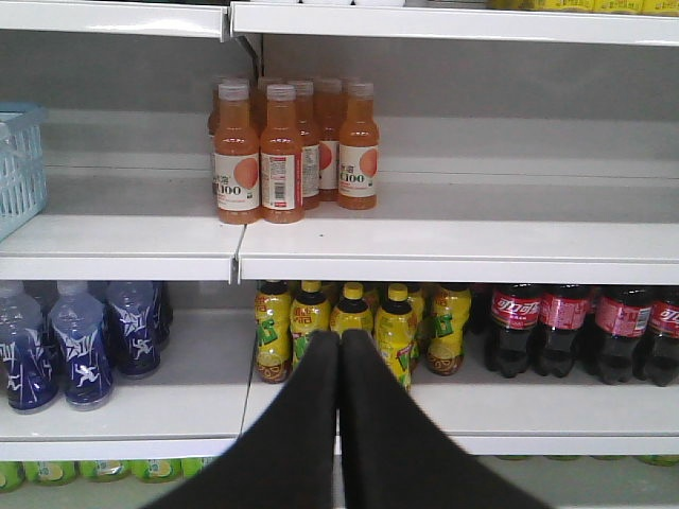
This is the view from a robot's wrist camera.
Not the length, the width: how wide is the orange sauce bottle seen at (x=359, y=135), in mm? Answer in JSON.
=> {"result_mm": 60}
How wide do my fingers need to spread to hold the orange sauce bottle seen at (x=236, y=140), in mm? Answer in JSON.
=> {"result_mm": 61}
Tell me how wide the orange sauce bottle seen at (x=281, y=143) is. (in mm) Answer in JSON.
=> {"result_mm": 56}
